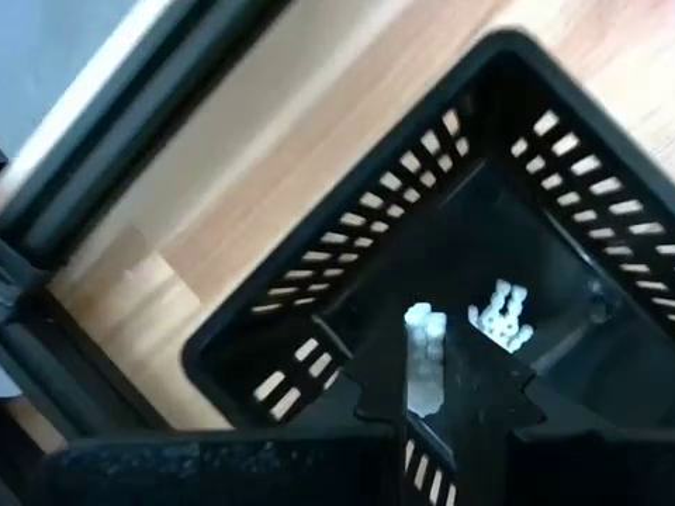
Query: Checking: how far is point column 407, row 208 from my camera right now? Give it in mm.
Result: 143 mm
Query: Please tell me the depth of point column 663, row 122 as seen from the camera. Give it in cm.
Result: 13.2 cm
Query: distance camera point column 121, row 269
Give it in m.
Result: 0.186 m
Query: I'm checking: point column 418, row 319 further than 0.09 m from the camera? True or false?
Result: true
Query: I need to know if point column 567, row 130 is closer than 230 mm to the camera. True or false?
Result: true
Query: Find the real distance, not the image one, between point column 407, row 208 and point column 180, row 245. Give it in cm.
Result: 8.9 cm
